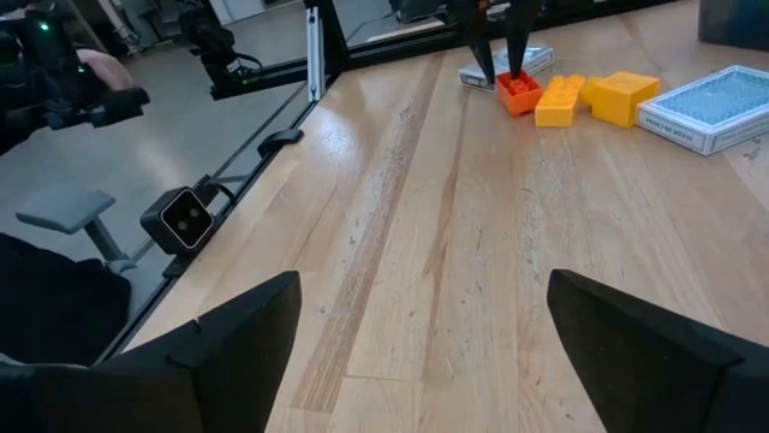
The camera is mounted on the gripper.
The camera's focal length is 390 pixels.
Q: Tell me if the yellow brick at pixel (554,112) would slide into a 2 inches opening without touching the sides. (yes/no)
A: Yes
Q: Need depth of the yellow brick at pixel (554,112) from the camera. Report lengths in inches. No need to be exact. Don't use digits.
A: Fourteen inches
